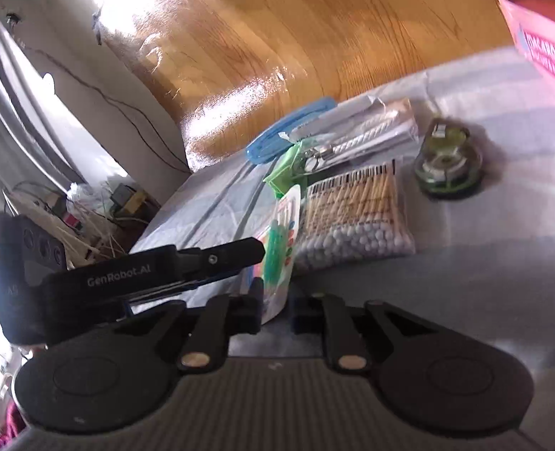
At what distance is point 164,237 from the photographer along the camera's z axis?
1.254 ft

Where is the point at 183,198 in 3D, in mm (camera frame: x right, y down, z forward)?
(-176, -51, 478)

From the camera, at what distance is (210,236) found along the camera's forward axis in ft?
0.868

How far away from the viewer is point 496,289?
0.070 m

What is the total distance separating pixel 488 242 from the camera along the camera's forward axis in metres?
0.082

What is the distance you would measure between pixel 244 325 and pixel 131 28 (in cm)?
70.3

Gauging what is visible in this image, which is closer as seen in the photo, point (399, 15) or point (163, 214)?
point (399, 15)

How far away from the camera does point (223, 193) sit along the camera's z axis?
0.332 metres

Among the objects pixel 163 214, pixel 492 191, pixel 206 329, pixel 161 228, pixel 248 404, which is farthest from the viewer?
pixel 163 214

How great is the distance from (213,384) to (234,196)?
0.862 feet

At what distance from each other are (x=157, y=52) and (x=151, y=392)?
67.8 cm

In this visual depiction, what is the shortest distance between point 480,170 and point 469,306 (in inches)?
2.86

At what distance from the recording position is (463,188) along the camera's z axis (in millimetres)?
107

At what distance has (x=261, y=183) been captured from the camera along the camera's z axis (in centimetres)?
27.5

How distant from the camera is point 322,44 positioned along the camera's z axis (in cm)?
37.1

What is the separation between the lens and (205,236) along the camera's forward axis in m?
0.274

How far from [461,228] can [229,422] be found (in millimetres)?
112

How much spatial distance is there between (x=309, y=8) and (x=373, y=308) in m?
0.457

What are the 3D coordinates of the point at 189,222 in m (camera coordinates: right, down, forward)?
(-0.119, -0.004, 0.346)

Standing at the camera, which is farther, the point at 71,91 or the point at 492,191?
the point at 71,91

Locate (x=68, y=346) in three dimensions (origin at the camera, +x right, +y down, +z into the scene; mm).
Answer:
(-55, 32, 48)

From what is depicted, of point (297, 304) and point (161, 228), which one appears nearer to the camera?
point (297, 304)

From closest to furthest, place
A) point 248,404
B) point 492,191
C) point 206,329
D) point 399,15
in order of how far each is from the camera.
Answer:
point 248,404, point 206,329, point 492,191, point 399,15
